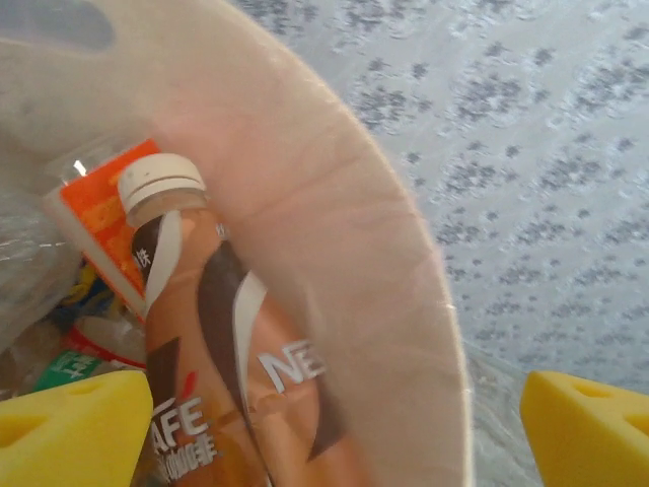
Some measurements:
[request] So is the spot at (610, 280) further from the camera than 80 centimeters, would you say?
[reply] Nope.
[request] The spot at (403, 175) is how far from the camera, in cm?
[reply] 39.4 centimeters.
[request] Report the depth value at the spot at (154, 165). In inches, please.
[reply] 6.6 inches.
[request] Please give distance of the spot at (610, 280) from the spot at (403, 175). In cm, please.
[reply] 30.1 centimeters.
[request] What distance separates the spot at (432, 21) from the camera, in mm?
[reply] 277 millimeters.
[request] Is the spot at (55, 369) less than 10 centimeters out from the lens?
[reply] Nope.
